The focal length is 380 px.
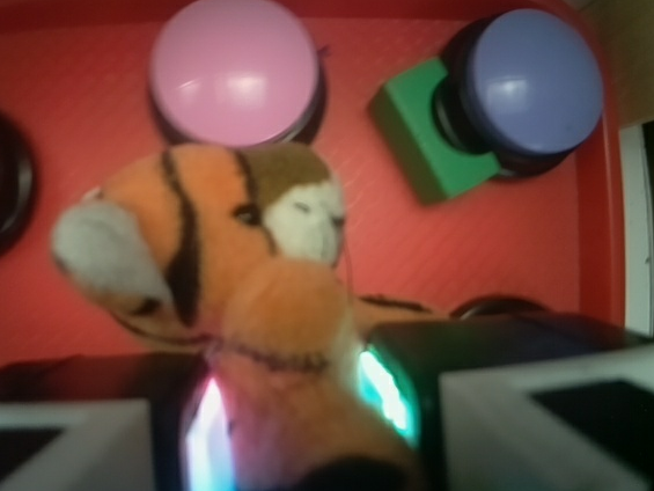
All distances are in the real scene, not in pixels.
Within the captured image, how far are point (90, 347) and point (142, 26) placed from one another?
0.168 metres

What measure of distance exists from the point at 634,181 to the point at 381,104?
170 millimetres

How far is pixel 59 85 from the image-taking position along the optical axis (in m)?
0.177

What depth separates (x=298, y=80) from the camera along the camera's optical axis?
163 mm

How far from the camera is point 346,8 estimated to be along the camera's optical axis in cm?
19.4

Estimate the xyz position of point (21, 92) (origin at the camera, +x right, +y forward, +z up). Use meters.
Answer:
(-0.156, 0.174, 0.079)

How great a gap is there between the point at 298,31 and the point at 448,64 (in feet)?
0.237

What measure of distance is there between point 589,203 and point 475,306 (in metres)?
0.089

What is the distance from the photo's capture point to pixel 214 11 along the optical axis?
0.157 m

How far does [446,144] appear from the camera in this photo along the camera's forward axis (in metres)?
0.176

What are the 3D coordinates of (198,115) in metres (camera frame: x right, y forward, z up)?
(-0.054, 0.156, 0.055)

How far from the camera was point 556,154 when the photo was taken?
0.183 meters

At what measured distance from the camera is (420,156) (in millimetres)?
179

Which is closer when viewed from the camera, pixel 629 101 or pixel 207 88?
pixel 207 88

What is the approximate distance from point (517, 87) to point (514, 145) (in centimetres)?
2.6

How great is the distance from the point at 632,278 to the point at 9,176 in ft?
1.139

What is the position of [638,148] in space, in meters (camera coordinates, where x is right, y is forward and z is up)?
(0.193, 0.231, 0.059)

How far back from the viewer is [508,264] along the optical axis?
0.215 metres

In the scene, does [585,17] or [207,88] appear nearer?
[207,88]

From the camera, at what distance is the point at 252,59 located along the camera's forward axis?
0.519 ft
